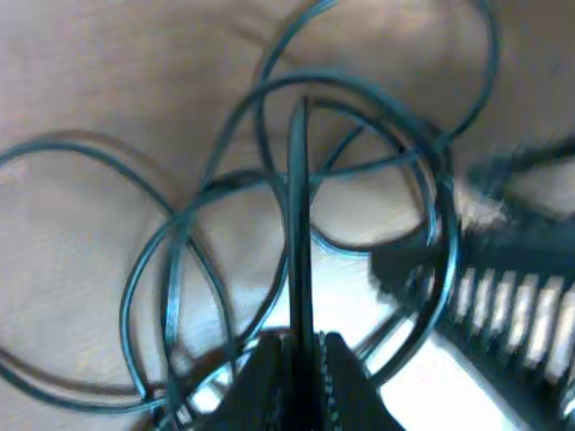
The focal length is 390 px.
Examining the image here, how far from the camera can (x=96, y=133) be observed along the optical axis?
0.646 ft

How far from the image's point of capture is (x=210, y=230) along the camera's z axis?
19.9cm

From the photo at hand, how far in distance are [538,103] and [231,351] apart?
216 mm

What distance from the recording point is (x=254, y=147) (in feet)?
0.662

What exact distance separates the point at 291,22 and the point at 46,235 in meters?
0.165

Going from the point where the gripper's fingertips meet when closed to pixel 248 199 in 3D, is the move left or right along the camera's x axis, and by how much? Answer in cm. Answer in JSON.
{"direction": "left", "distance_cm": 2.3}

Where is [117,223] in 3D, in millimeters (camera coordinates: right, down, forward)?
(-84, 4, 197)

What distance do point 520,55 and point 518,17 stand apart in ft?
0.072

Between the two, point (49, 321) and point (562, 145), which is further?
point (49, 321)

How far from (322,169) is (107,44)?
0.126 meters

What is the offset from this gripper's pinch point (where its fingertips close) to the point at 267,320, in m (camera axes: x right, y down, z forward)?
(-0.013, 0.020, 0.105)

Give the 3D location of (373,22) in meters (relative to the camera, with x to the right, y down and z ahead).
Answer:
(0.046, -0.104, 0.207)

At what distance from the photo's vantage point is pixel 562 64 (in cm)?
21.4

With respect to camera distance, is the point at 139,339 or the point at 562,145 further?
the point at 139,339

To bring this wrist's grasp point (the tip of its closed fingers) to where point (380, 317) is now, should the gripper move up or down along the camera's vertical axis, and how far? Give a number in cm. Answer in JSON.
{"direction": "down", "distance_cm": 2.0}

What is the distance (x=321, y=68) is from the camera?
0.672 ft

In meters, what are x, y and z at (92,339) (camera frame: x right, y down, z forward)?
(-0.096, 0.061, 0.195)

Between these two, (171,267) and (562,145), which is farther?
(171,267)

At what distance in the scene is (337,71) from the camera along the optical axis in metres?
0.205

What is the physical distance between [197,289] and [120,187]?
64 mm

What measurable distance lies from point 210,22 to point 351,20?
0.244 feet

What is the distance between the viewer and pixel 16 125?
0.195 m

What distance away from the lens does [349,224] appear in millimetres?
204

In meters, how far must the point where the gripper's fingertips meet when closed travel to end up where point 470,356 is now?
0.053

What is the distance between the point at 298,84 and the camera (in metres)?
0.204
